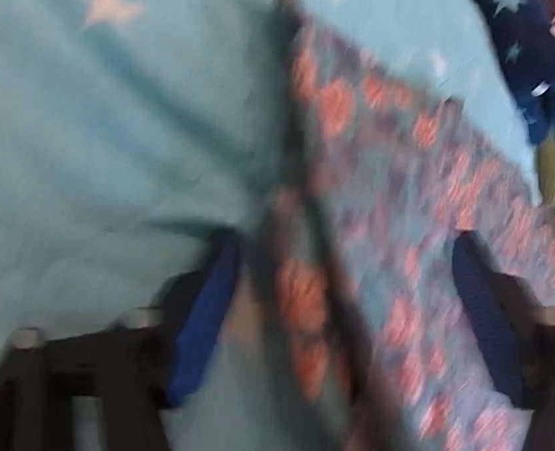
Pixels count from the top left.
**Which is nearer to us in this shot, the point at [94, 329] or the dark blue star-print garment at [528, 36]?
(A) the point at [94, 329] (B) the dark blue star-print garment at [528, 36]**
A

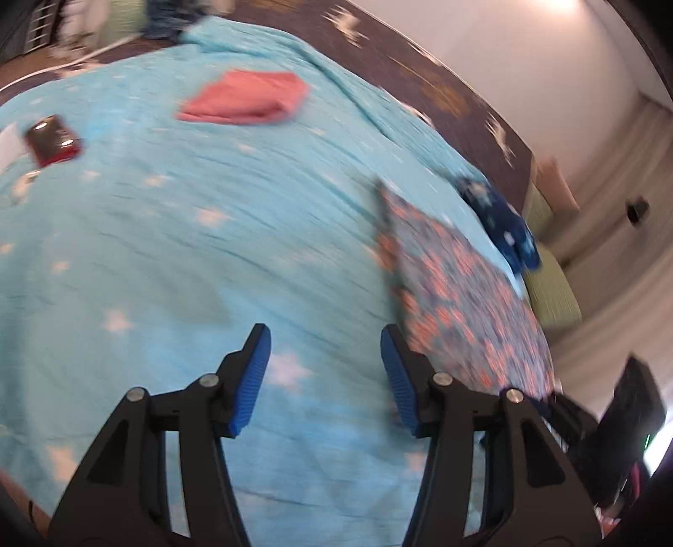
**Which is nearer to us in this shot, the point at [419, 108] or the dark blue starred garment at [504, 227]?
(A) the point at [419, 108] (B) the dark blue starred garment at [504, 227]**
B

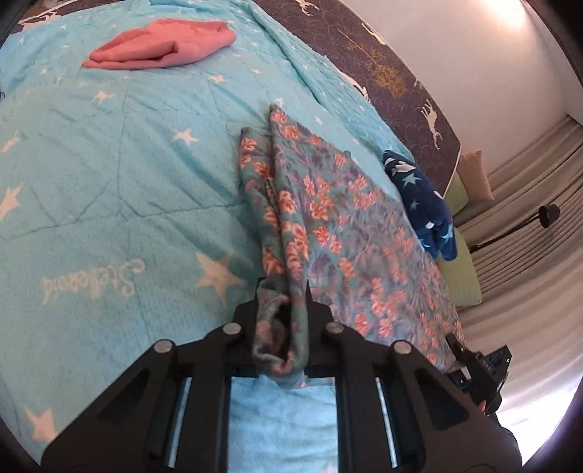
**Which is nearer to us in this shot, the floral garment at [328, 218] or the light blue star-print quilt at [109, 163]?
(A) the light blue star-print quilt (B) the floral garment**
A

